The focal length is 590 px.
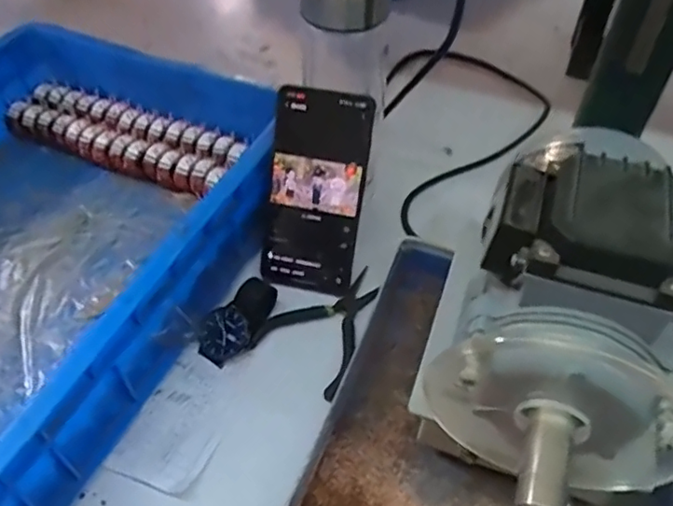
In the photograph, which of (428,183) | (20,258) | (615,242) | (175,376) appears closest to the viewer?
(615,242)

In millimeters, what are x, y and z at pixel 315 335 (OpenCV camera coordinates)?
(-17, 65, 466)

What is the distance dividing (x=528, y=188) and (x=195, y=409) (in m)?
0.284

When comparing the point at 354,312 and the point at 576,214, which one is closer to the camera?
the point at 576,214

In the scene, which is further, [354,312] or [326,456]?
[354,312]

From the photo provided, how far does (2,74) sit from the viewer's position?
593mm

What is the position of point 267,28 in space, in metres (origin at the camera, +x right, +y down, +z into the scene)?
(-0.091, -0.296, 0.776)

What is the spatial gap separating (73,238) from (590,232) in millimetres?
444

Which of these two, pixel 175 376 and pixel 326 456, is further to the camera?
pixel 175 376

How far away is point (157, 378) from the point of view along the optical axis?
43.8 centimetres

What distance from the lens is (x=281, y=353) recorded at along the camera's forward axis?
0.455 m

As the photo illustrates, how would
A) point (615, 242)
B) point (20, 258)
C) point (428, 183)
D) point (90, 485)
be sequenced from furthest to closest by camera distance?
point (428, 183) > point (20, 258) > point (90, 485) > point (615, 242)

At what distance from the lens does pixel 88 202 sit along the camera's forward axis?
55.5cm

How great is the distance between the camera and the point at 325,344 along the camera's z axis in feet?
1.506

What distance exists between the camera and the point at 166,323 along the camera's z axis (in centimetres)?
43.1

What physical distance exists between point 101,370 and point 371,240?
0.259 meters

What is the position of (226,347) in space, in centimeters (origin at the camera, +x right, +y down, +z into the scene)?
(-8.5, 7.3, 45.0)

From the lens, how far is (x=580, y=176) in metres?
0.274

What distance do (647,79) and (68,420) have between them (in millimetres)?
390

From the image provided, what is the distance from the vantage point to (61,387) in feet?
1.086

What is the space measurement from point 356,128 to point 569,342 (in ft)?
0.801

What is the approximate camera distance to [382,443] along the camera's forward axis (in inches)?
15.95

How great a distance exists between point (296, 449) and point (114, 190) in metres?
0.319
